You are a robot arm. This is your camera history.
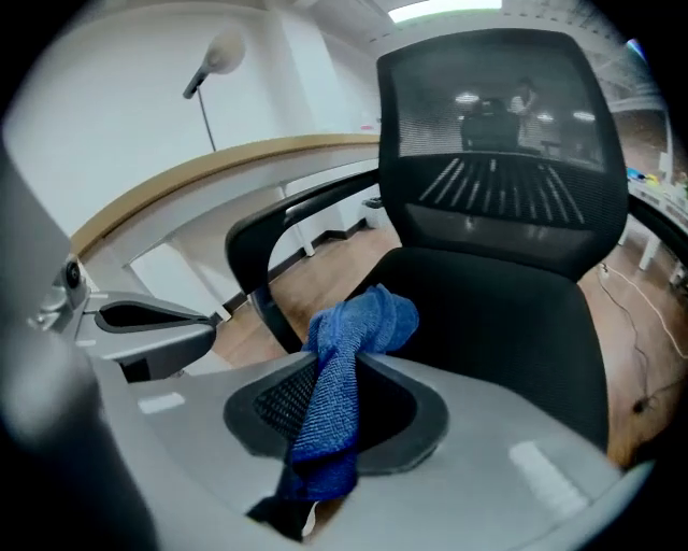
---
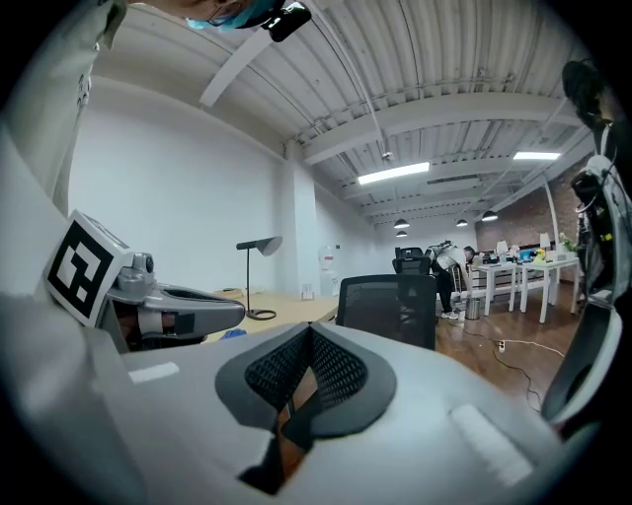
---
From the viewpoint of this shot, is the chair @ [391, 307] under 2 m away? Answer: Yes.
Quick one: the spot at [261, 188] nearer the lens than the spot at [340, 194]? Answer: Yes.
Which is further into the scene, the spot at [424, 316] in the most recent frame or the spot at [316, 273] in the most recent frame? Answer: The spot at [316, 273] in the most recent frame.
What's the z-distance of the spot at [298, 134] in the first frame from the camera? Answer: 1.14 m.
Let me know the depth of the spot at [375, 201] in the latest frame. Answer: 4.76 m.
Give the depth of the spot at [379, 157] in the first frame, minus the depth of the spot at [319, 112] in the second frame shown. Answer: -1.29 m.
